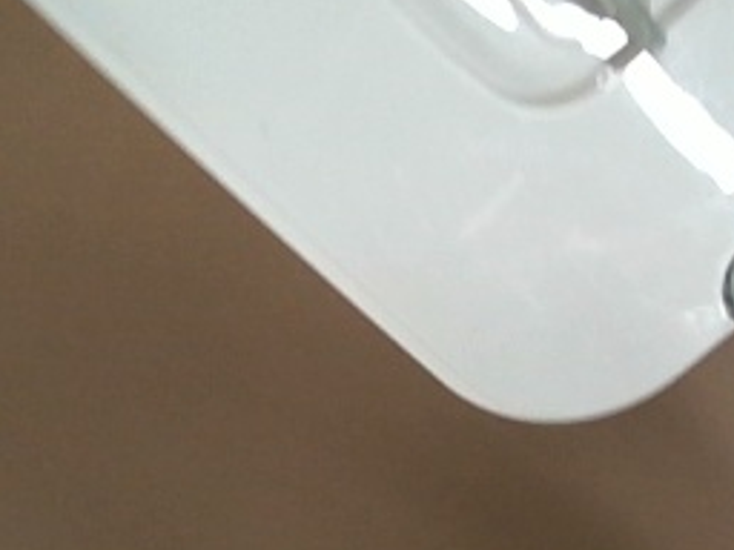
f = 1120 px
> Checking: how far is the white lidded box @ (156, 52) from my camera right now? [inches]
12.3
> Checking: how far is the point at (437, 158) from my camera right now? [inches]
13.0
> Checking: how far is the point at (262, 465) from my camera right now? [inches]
21.2
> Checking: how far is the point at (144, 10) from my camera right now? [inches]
12.1
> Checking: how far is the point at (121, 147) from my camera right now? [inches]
18.8
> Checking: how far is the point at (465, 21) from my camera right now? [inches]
12.5
